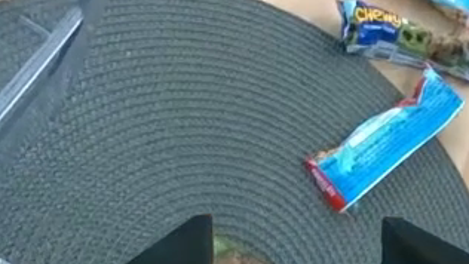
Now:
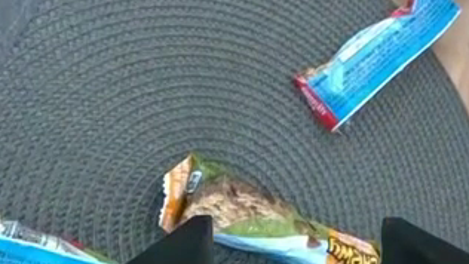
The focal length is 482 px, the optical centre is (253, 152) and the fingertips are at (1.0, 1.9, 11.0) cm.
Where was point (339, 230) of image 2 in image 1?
out of view
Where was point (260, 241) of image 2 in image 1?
out of view
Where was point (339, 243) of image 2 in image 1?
out of view
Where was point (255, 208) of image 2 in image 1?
out of view
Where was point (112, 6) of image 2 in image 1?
[141, 88]
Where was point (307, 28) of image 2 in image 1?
[319, 115]
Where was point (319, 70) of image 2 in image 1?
[330, 154]
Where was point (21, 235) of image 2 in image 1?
out of view
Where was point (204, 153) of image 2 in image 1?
[216, 228]
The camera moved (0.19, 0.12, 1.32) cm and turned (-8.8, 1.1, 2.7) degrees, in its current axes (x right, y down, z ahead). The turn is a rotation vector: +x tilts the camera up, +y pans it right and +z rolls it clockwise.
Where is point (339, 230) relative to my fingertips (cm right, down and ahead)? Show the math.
Same point in image 1: out of view, so can't triangulate
Depth by eye ≈ 25.2 cm
Right of the camera = (x - centre x) · depth / focal length = (339 - 253) · 25.2 / 482 = 4.5 cm
Down from the camera = (y - centre y) · depth / focal length = (230 - 152) · 25.2 / 482 = 4.1 cm
Offset = (right, down, depth) - fingertips = (4.5, 4.1, 25.2) - (1.0, 1.9, 11.0) = (3.5, 2.2, 14.2) cm
Would the fingertips close on that exact spot? no
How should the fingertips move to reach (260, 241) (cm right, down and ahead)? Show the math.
Same point in image 1: out of view, so can't triangulate
Depth by eye ≈ 21.4 cm
Right of the camera = (x - centre x) · depth / focal length = (260 - 253) · 21.4 / 482 = 0.3 cm
Down from the camera = (y - centre y) · depth / focal length = (241 - 152) · 21.4 / 482 = 4.0 cm
Offset = (right, down, depth) - fingertips = (0.3, 4.0, 21.4) - (1.0, 1.9, 11.0) = (-0.7, 2.1, 10.4) cm
Would the fingertips close on that exact spot? no
